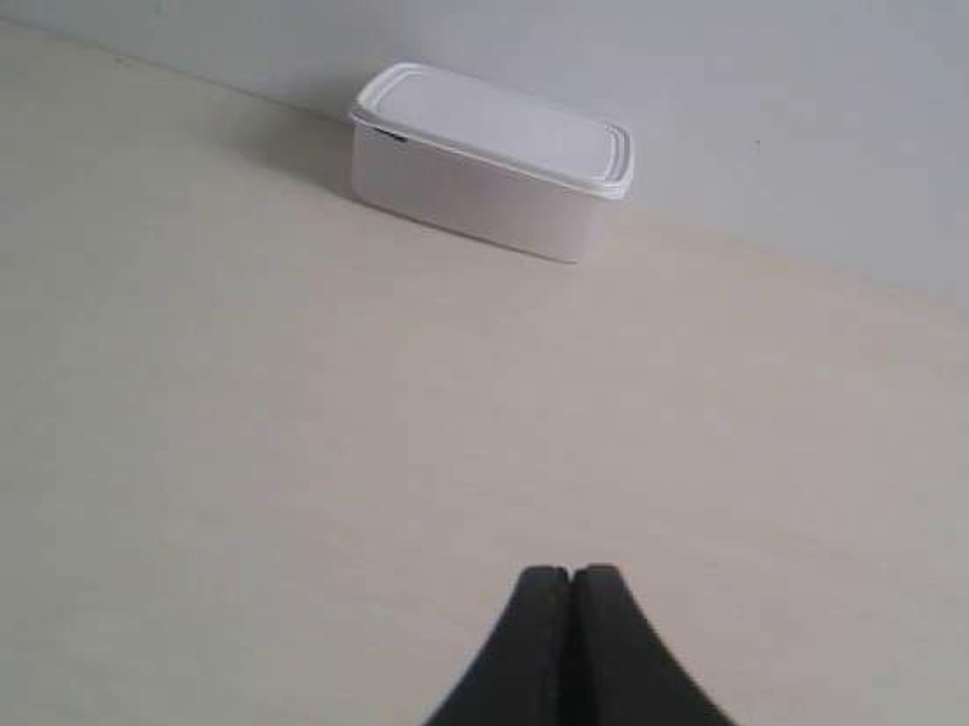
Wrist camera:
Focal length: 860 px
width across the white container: 171 millimetres.
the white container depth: 548 millimetres.
